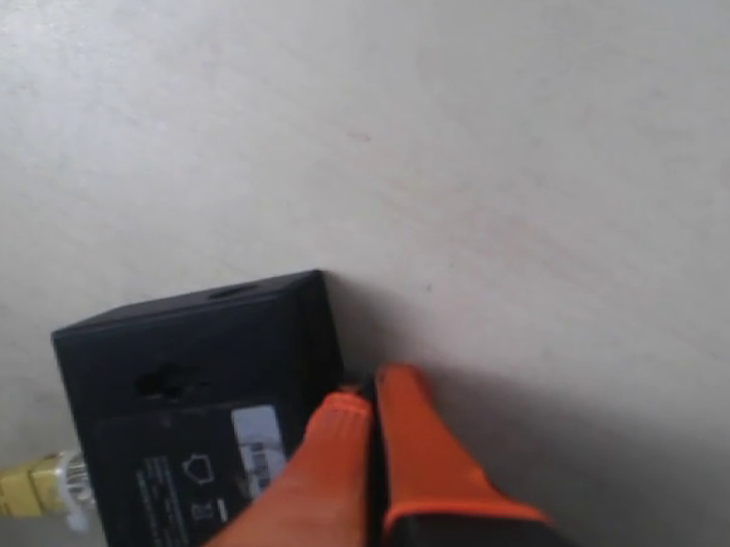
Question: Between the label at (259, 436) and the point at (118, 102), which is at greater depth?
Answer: point at (118, 102)

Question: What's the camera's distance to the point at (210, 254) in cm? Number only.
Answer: 13.8

